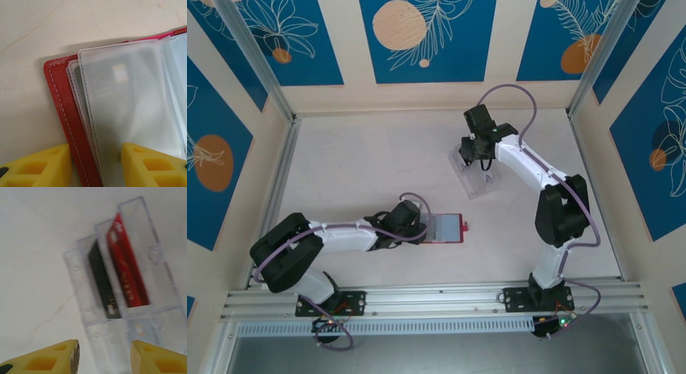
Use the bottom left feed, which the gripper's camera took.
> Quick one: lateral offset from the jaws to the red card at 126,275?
Should be 2.1cm right.
